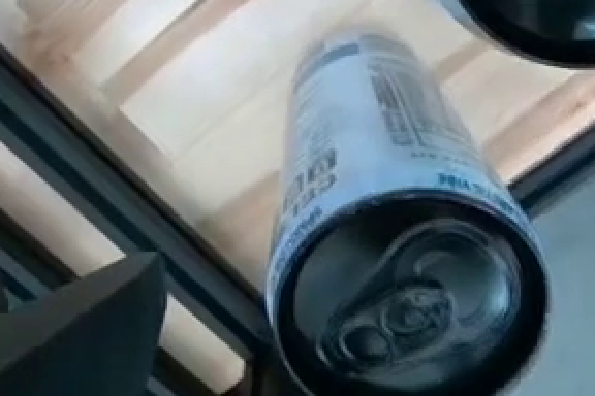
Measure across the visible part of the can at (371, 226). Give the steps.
Real size ≈ 5.2 cm
Endpoints: (279, 214), (537, 248)
Size in the image = √((537 − 279)² + (248 − 214)²) = 260 px
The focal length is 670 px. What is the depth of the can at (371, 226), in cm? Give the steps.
Distance = focal length × real size ÷ size in the image = 670 × 5.2 ÷ 260 = 13.4 cm
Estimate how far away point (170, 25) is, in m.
0.27
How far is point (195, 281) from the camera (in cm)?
29.5
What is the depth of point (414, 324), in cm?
13.7
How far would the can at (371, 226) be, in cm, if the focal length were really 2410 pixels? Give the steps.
Distance = focal length × real size ÷ size in the image = 2410 × 5.2 ÷ 260 = 48.2 cm
